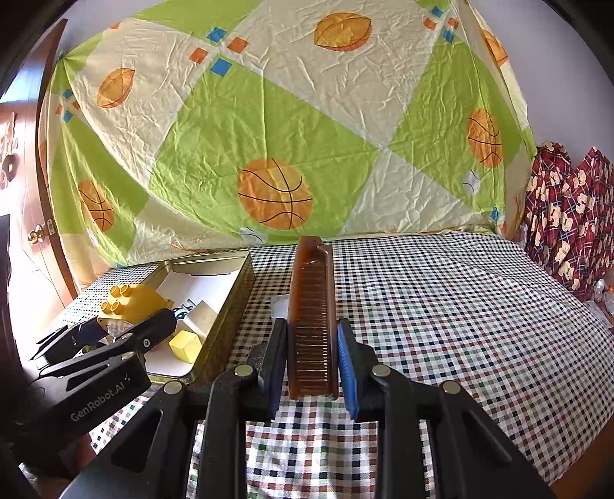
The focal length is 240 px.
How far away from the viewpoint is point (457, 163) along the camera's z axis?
451mm

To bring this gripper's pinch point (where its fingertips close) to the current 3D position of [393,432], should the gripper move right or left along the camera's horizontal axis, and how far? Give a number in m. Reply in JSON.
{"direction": "right", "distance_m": 0.021}

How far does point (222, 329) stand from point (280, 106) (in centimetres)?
41.9

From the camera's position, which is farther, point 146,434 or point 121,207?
point 121,207

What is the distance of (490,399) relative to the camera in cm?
15.3

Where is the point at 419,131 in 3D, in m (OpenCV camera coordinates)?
(0.243, -0.294, 0.423)

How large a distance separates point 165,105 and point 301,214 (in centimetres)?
41.1

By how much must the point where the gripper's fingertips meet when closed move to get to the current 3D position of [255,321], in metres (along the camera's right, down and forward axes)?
(-0.077, 0.044, 0.189)

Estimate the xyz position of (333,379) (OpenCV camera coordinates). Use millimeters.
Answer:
(12, 57, 105)

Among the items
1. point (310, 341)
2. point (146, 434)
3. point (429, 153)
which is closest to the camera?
point (146, 434)

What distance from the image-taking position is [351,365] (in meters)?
0.082

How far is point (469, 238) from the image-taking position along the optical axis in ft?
1.594

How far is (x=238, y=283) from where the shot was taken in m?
0.329

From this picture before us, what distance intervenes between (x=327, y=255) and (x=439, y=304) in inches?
9.93

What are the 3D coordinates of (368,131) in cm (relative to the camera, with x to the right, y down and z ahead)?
(12.3, -27.5, 42.5)

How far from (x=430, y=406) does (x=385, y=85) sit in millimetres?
547

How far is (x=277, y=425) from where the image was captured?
17.7 cm

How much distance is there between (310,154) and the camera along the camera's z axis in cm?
44.2

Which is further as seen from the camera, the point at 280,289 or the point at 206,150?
the point at 206,150

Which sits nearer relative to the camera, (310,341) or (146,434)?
(146,434)

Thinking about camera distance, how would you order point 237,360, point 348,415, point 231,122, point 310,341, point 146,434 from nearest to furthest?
1. point 146,434
2. point 310,341
3. point 348,415
4. point 237,360
5. point 231,122

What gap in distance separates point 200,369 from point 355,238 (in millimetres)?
443

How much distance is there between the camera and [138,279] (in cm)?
46.8

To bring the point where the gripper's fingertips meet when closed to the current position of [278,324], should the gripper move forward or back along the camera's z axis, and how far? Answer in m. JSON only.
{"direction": "back", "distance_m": 0.018}

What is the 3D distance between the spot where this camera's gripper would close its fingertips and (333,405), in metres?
0.118

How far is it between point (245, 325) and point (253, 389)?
0.831 feet

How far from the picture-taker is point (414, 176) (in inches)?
18.43
